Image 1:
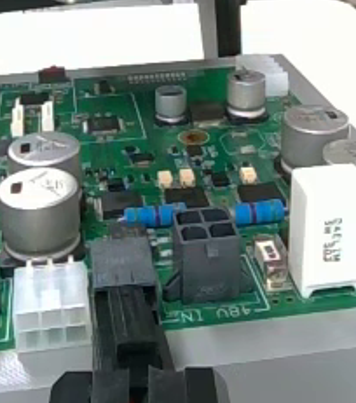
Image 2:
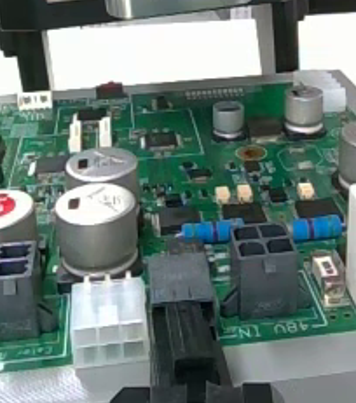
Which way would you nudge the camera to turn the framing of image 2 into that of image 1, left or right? right
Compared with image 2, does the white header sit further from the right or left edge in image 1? right
